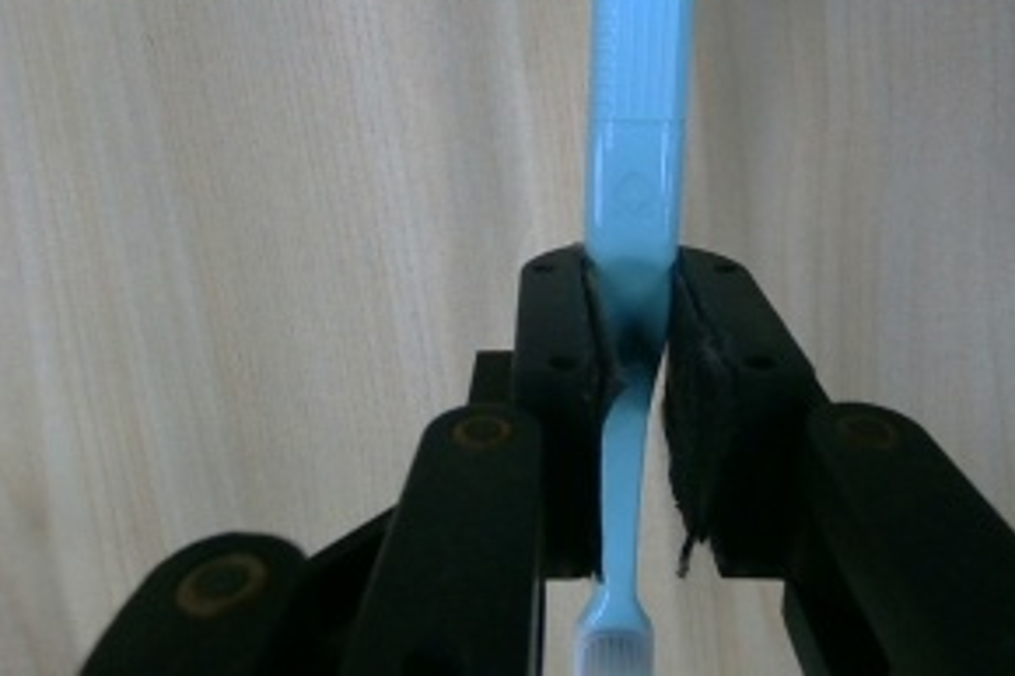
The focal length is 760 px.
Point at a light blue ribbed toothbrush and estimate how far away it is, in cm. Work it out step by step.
Location: (635, 99)
Opposite edges: (584, 254), (675, 256)
Size in pixels = √((675 − 584)² + (256 − 254)²) = 91 px
Real size ≈ 1.0 cm
Depth = focal length × real size ÷ size in pixels = 760 × 1.0 ÷ 91 = 8.4 cm
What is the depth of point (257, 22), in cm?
15.9
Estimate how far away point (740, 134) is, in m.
0.156
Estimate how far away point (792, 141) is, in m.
0.155
